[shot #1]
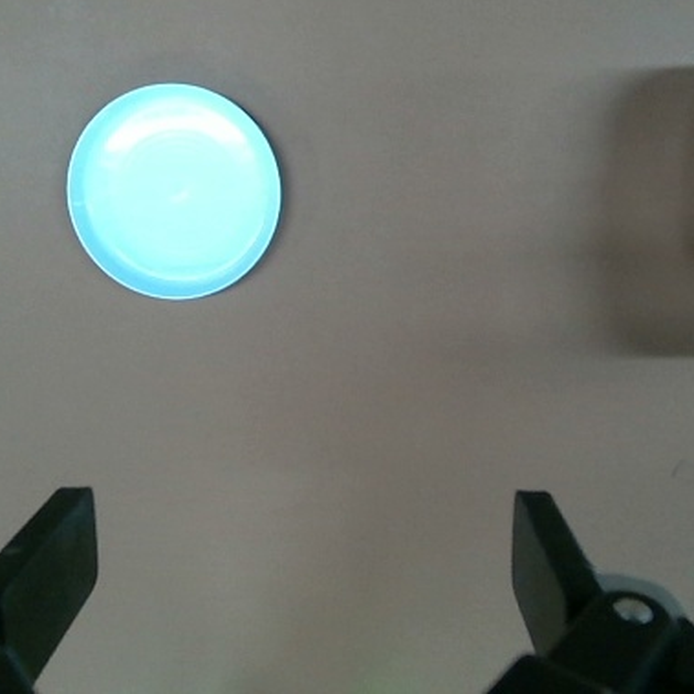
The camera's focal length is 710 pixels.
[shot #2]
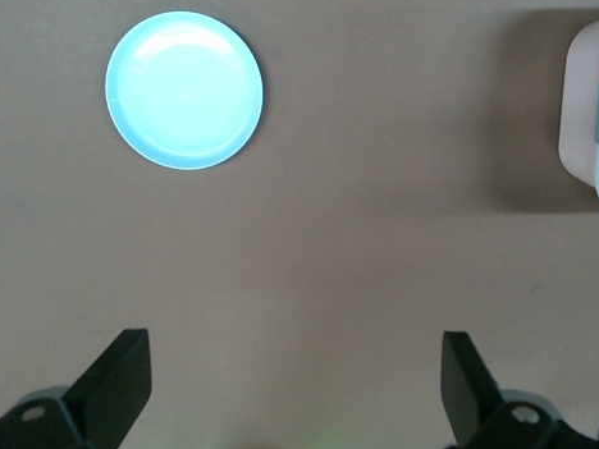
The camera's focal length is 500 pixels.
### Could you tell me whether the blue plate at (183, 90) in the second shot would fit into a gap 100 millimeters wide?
nope

